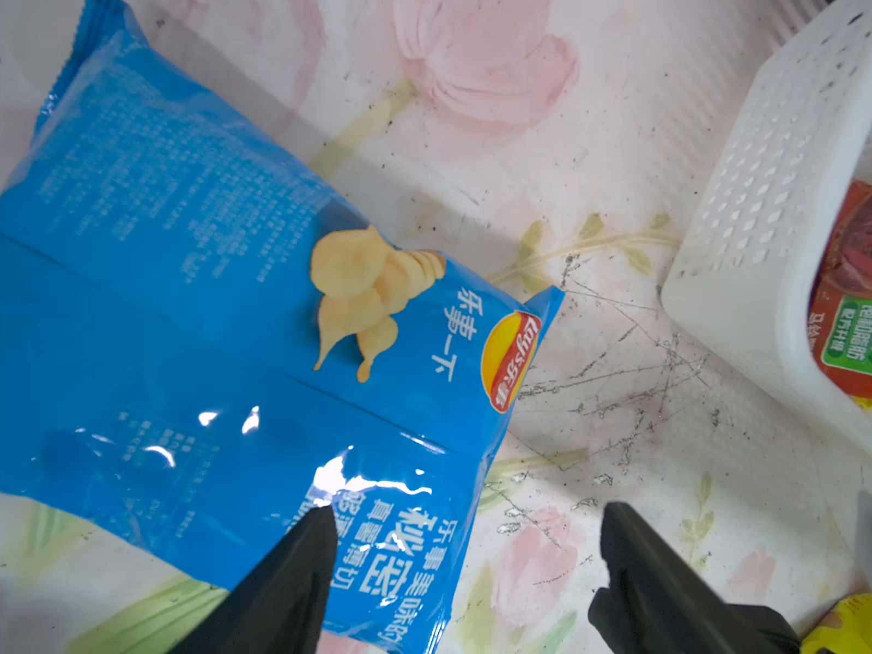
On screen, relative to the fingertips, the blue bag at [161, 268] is higher.
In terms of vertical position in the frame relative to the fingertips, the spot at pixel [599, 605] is further down.
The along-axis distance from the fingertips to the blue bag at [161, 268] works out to 4 cm.
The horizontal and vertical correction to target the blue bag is 9 cm left and 5 cm up.
